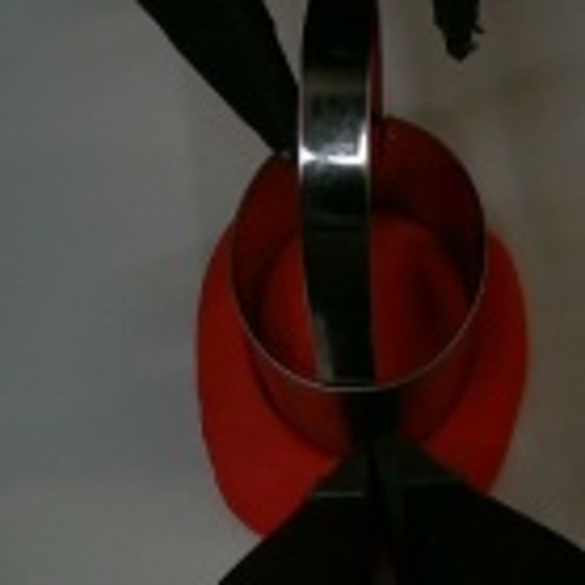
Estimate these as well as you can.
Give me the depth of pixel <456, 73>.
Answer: Roughly 20.3 centimeters.
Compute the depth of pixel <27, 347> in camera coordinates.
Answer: Roughly 18.8 centimeters.
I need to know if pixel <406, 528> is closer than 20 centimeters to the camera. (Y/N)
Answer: Y.
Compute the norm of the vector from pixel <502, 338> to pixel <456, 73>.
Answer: Roughly 7.9 centimeters.
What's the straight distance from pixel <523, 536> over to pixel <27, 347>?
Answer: Roughly 14.5 centimeters.
